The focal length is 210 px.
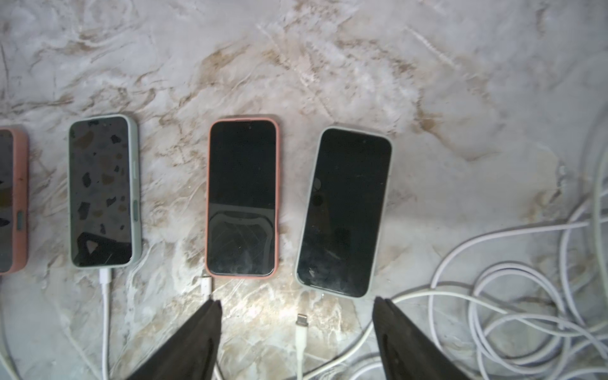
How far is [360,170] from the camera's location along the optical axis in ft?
0.674

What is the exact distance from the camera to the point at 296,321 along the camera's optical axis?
21.1cm

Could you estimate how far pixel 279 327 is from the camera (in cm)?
21.2

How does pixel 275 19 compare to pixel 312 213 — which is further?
pixel 275 19

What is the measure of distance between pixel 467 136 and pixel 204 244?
287 millimetres

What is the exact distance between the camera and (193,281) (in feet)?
0.725

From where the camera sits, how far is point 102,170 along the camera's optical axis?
0.225m

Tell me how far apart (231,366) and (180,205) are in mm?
161

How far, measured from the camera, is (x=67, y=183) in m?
0.238

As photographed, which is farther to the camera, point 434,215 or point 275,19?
point 275,19

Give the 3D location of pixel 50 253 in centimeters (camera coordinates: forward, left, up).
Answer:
(23.4, 27.4, -6.7)

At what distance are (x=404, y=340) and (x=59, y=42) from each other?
16.47 inches

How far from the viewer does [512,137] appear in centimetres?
20.9

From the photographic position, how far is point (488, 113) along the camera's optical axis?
0.695ft

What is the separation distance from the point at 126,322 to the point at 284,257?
179 millimetres

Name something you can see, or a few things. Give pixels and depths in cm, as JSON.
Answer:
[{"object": "loose connector", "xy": [300, 321], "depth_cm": 20.7}, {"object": "green phone", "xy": [345, 212], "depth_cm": 20.4}]

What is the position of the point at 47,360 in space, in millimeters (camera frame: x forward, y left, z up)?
(227, 269, -171)

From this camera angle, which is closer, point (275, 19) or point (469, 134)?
point (469, 134)
